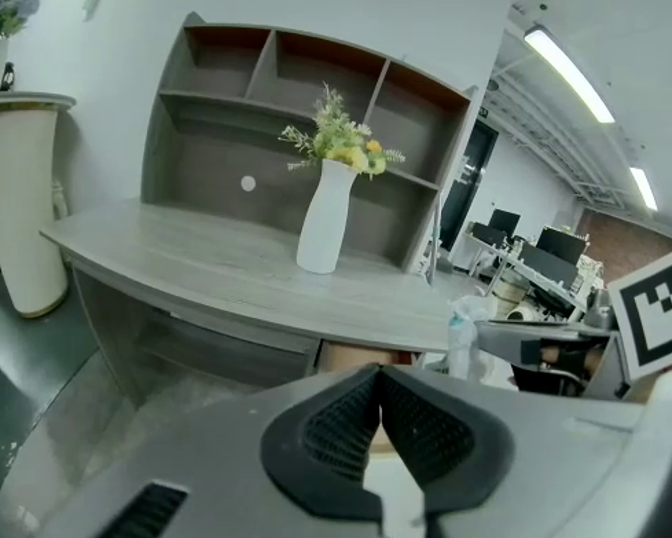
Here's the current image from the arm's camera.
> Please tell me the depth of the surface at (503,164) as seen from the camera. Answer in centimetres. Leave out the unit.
264.0
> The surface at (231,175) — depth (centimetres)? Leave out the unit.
63.1
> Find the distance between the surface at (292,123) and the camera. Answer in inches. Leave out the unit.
21.2
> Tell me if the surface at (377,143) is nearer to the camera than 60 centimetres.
Yes
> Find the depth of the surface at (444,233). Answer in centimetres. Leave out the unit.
327.7
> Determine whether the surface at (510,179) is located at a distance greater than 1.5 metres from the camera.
Yes
